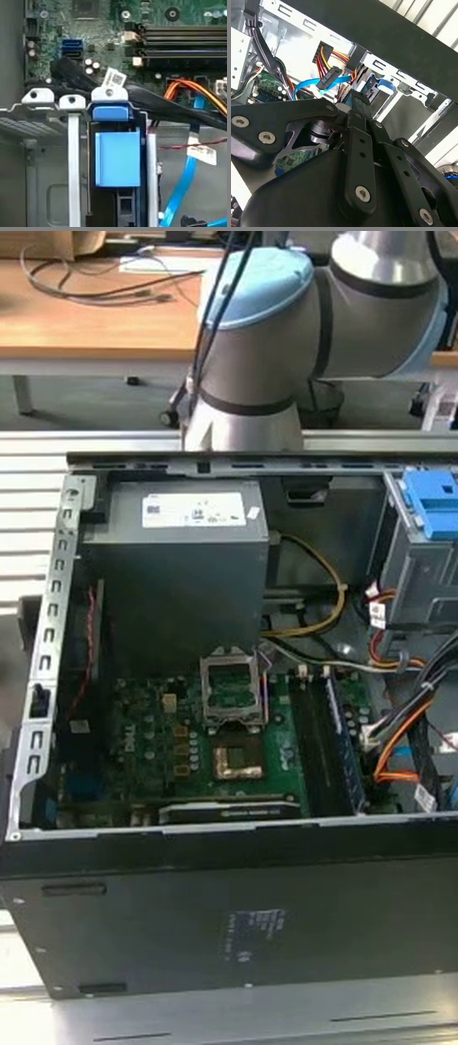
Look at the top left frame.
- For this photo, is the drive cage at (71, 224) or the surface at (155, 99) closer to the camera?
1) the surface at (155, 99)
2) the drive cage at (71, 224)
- 2
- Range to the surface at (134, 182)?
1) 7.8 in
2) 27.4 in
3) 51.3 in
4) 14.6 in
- 1
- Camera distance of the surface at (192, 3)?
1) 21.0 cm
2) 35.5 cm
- 2
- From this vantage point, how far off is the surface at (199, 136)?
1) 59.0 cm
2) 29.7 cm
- 2
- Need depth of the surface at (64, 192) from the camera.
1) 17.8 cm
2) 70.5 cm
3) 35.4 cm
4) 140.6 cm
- 3
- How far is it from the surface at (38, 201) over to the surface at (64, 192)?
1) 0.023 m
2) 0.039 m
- 1
